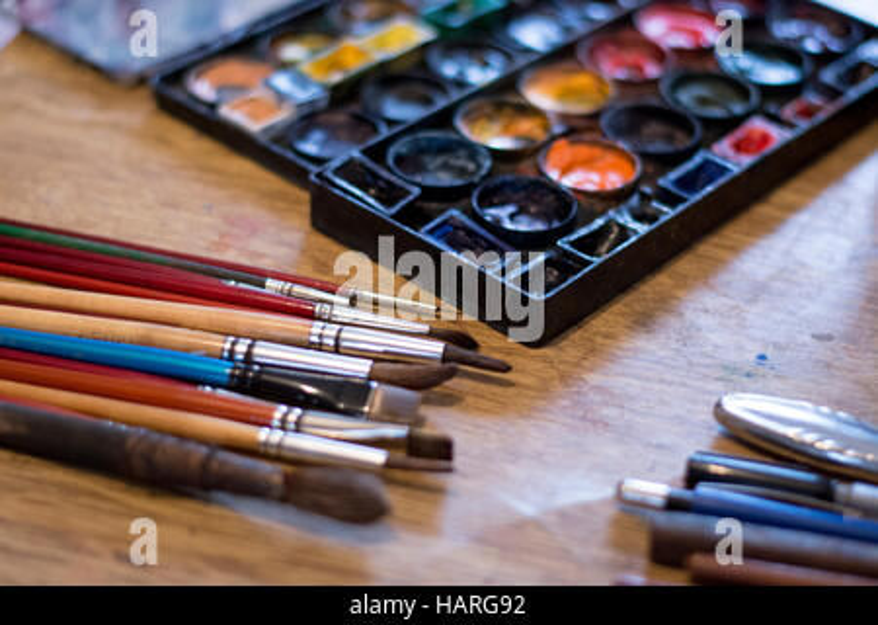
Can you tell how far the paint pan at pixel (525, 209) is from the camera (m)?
0.485 meters, roughly.

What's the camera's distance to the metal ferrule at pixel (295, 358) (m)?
Approximately 0.418 meters.

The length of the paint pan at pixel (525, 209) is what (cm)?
Roughly 3.1 centimeters.

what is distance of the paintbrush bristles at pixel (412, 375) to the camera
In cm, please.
Looks like 41.3 centimeters.

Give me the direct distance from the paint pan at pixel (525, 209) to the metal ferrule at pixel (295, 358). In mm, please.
Approximately 102 millimeters.

